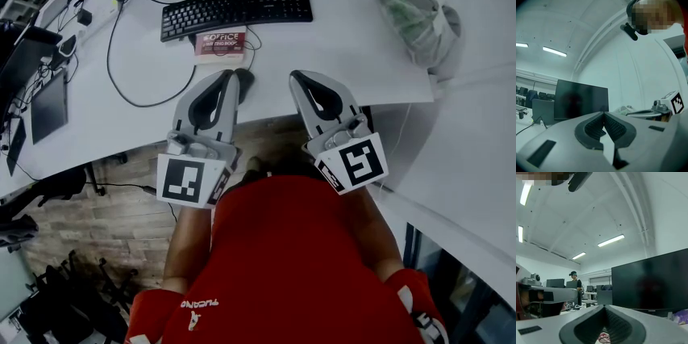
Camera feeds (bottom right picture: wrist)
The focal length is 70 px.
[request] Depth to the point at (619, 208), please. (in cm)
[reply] Roughly 222 cm.
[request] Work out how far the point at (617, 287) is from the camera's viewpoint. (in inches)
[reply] Roughly 21 in.
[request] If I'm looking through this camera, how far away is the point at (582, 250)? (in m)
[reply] Roughly 4.57 m.
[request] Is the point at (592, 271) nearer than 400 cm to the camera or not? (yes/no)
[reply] No.
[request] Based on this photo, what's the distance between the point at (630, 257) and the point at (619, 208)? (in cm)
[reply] Roughly 224 cm.
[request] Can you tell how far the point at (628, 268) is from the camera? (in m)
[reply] Roughly 0.54 m.
